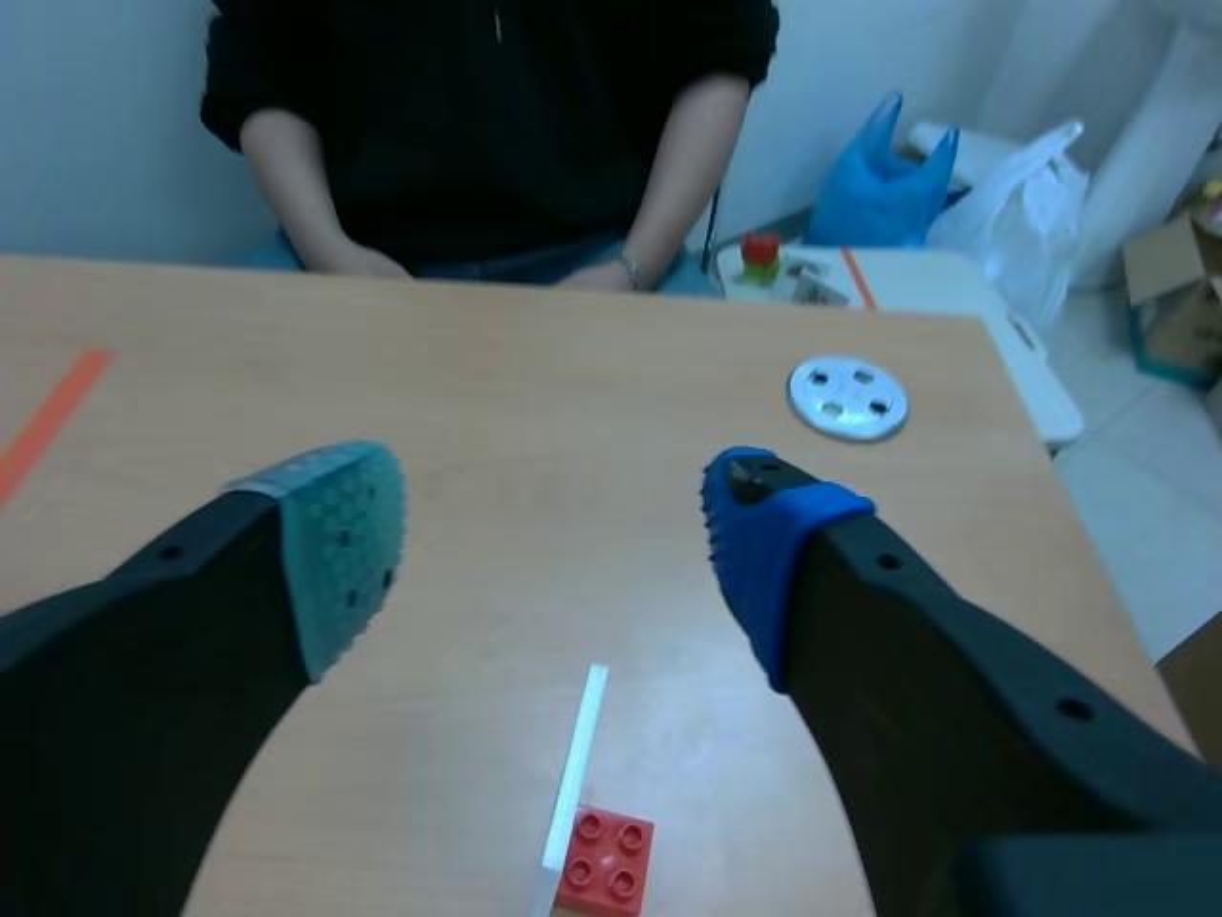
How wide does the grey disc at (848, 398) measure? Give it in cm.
7.4 centimeters.
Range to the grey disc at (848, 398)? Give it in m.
0.466 meters.
